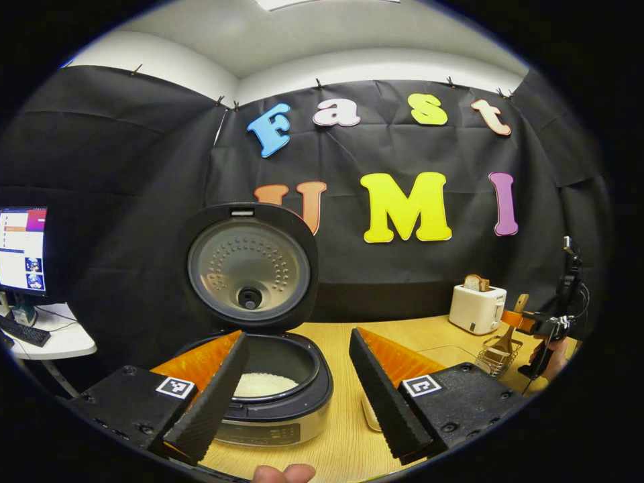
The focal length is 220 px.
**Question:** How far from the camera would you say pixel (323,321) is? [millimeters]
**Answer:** 793 millimetres

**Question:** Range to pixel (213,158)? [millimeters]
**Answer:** 971 millimetres

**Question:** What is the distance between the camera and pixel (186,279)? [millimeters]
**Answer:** 291 millimetres

